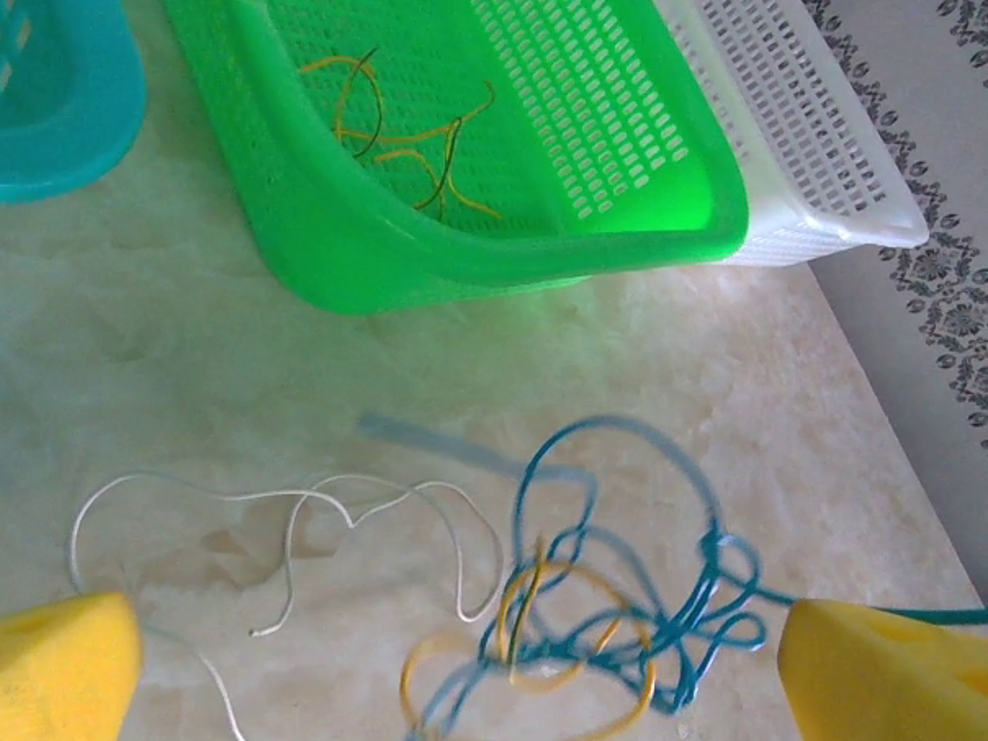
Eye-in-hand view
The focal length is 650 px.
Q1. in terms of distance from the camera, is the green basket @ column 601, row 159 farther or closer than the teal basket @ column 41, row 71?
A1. farther

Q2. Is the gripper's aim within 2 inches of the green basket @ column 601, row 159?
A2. No

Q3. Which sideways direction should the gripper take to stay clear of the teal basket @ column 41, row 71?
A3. right

